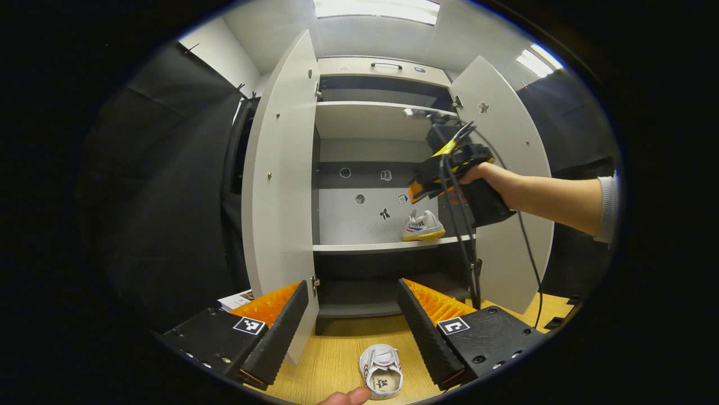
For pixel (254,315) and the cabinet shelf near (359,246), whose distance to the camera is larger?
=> the cabinet shelf near (359,246)
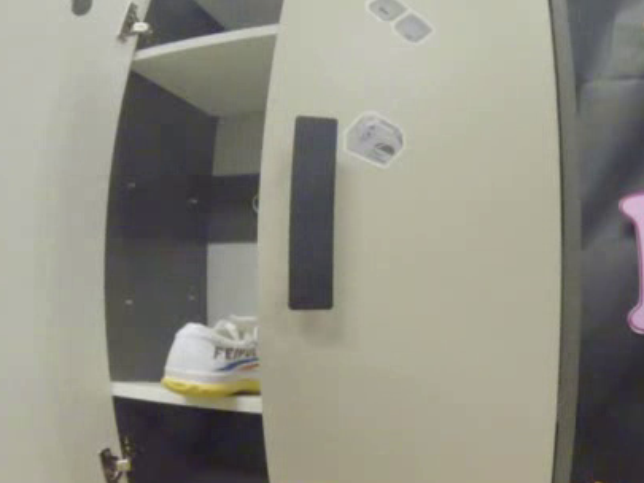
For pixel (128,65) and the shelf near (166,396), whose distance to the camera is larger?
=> pixel (128,65)
